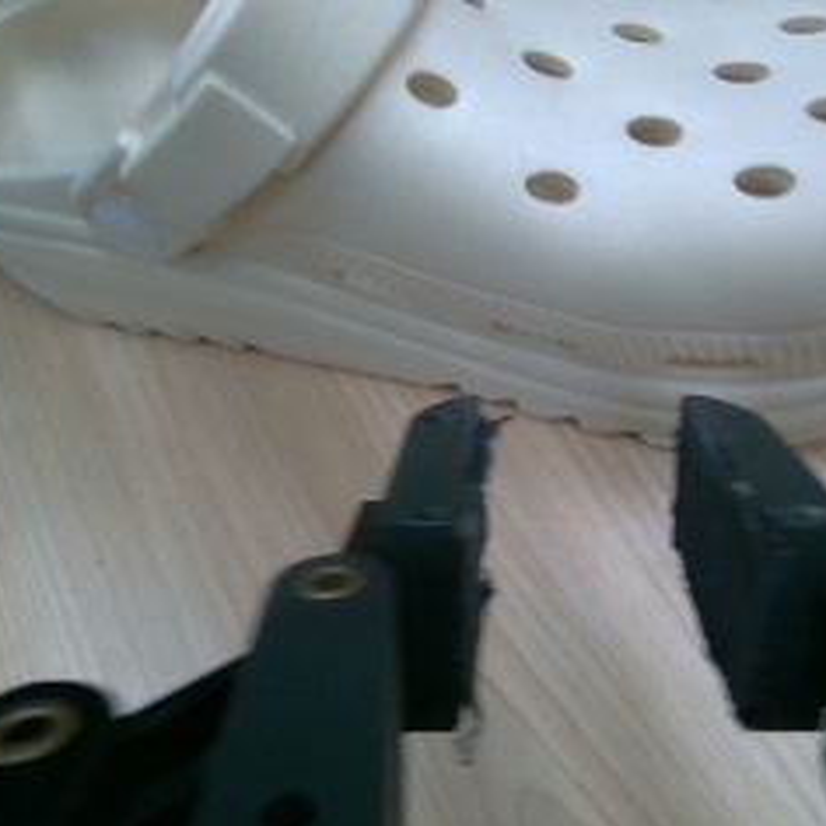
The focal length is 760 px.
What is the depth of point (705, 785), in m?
0.149
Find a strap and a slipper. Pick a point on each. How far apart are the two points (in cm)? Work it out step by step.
Strap: pixel (278, 61), depth ≈ 14.3 cm
Slipper: pixel (589, 208), depth ≈ 14.8 cm
Offset across the image ≈ 6.5 cm
Depth offset = 14.8 - 14.3 = 0.5 cm
Total distance = √(offset across the image² + depth offset²) = √(6.5² + 0.5²) = 6.5 cm
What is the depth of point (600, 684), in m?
0.159
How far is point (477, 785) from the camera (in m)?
0.155
